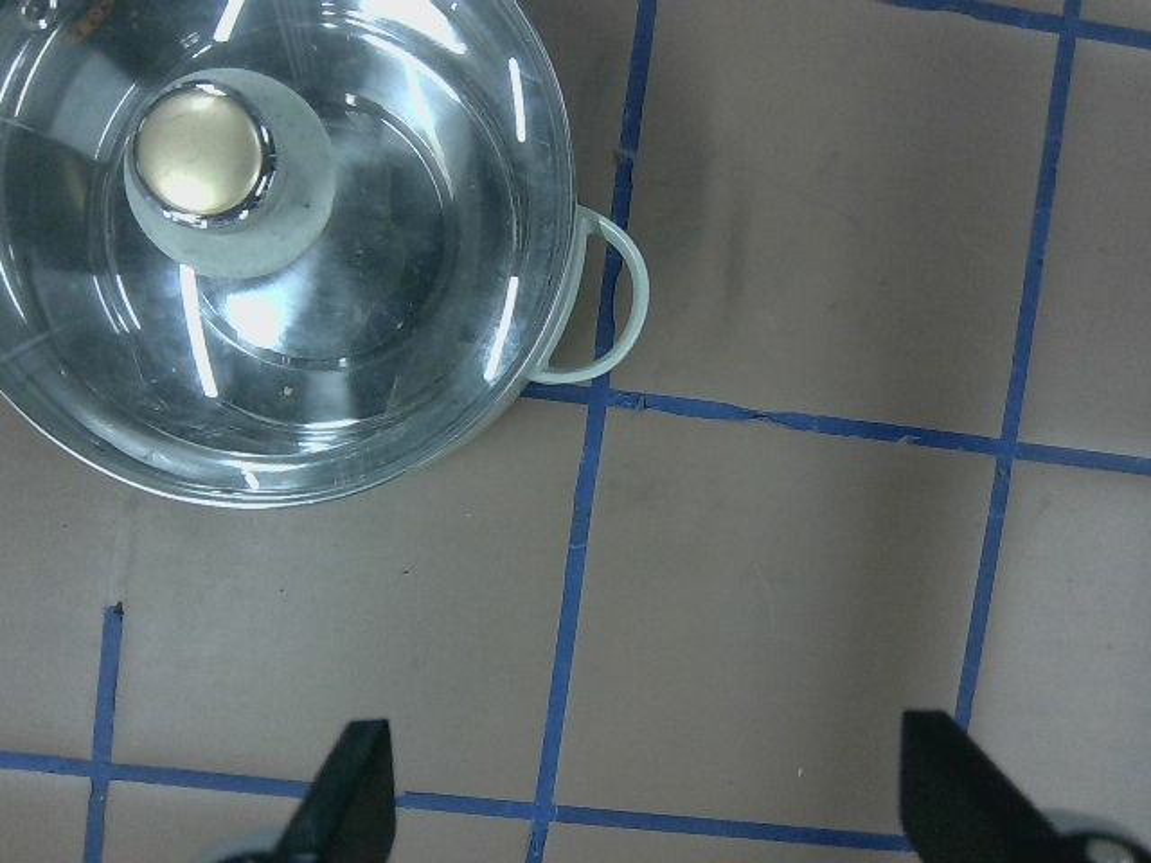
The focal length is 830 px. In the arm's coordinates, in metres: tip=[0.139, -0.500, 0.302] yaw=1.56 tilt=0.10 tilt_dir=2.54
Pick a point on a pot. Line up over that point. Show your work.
Pot: at (294, 223)
Going straight down, the gripper lands at: (573, 531)
Error right in the image ≈ -0.099 m
Error up in the image ≈ 0.129 m
Image right, in the arm's axes = (cos(yaw), sin(yaw)) = (cos(1.56), sin(1.56)) = (0.011, 1.000)
Image up, in the arm's axes = (-sin(yaw), cos(yaw)) = (-1.000, 0.011)
Move = error right · image right + error up · image up = -0.099 · (0.011, 1.000) + 0.129 · (-1.000, 0.011) = (-0.130, -0.098) m
Target = tip + move = (0.139, -0.500) + (-0.130, -0.098) = (0.009, -0.598) m
Distance to move = √((-0.130)² + (-0.098)²) = 0.163 m
Lined up already (within 0.02 m)? 0.163 ≥ 0.02, so no
